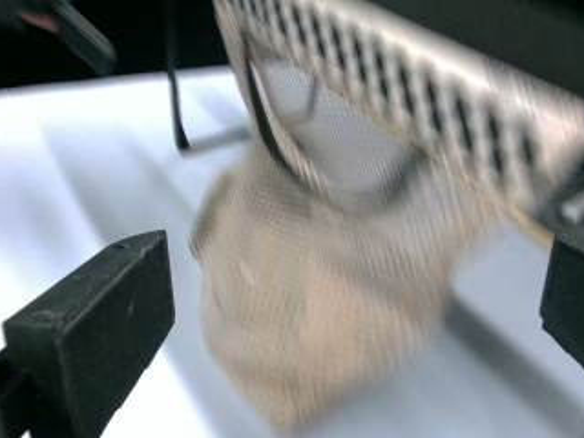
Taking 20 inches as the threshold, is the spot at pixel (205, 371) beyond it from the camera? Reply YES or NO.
NO.
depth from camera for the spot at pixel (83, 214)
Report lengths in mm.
359 millimeters.
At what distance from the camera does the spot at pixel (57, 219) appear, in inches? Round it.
14 inches.
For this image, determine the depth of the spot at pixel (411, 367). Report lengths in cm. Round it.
29 centimeters.
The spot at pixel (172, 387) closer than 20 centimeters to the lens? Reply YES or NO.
NO.
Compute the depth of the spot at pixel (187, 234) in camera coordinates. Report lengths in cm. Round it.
36 centimeters.
